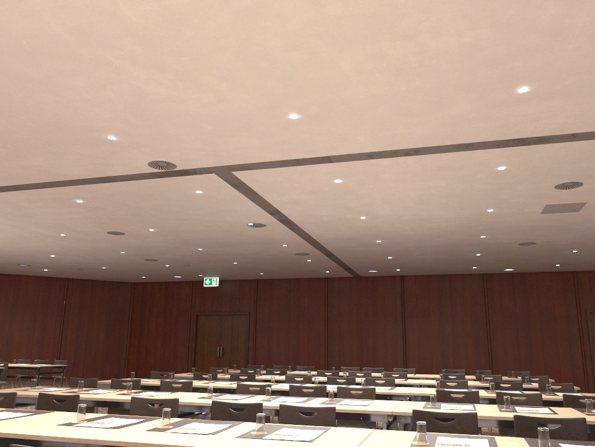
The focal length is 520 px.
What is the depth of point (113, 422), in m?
3.514
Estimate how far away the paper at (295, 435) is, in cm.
314.0
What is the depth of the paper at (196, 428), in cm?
332.5
